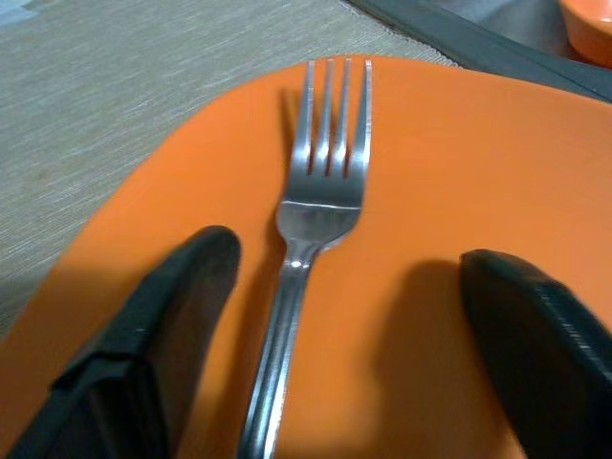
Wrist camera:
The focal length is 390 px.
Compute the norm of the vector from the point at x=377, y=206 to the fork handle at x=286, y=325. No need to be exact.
5 centimeters
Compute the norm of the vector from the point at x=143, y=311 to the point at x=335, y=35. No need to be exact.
18 centimeters
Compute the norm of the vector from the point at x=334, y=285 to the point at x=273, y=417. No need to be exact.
4 centimeters
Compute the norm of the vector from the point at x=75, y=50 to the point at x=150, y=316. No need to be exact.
22 centimeters
